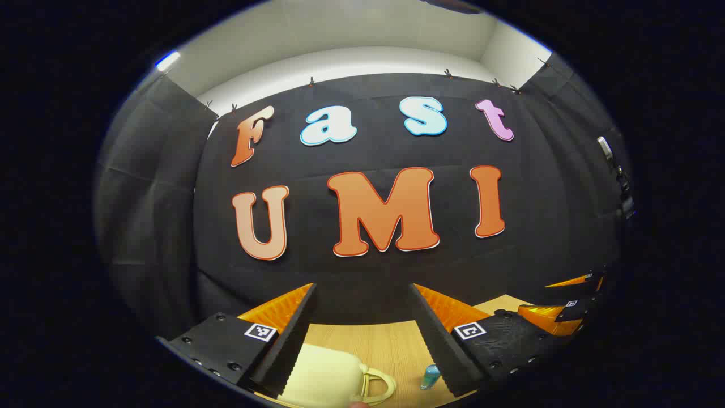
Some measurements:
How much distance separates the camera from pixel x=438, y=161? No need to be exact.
Pixel x=438, y=161 appears at a camera distance of 65 centimetres.
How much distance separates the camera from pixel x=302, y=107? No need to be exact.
Pixel x=302, y=107 appears at a camera distance of 68 centimetres.
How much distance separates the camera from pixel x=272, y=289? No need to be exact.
Pixel x=272, y=289 appears at a camera distance of 64 centimetres.
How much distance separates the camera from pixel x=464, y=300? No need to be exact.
Pixel x=464, y=300 appears at a camera distance of 60 centimetres.
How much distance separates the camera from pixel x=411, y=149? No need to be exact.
Pixel x=411, y=149 appears at a camera distance of 66 centimetres.
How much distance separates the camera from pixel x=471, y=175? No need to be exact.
Pixel x=471, y=175 appears at a camera distance of 62 centimetres.
